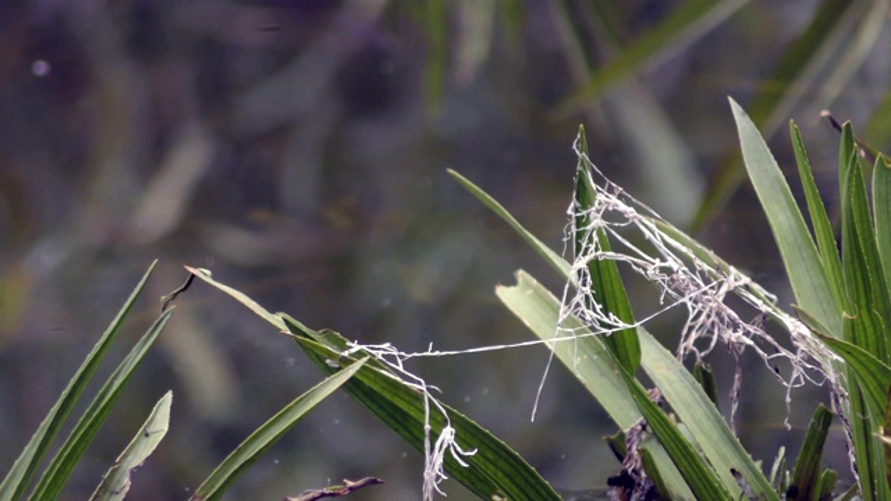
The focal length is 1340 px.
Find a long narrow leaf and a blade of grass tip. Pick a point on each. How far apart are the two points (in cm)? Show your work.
Long narrow leaf: pixel (788, 227), depth ≈ 60.8 cm
Blade of grass tip: pixel (603, 266), depth ≈ 57.3 cm
Gap in the image plane ≈ 9.0 cm
Depth gap = 60.8 − 57.3 = 3.5 cm
Total distance = √(gap in the image plane² + depth gap²) = √(9.0² + 3.5²) = 9.7 cm
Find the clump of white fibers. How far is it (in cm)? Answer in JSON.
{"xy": [684, 290], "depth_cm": 55.3}
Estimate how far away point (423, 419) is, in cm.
54.5
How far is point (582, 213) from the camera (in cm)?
55.3
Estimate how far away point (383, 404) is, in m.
0.545
